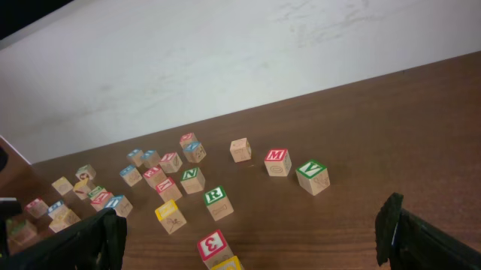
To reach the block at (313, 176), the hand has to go right.
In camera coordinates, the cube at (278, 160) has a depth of fourteen inches.
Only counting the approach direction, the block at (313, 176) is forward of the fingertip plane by seven inches.
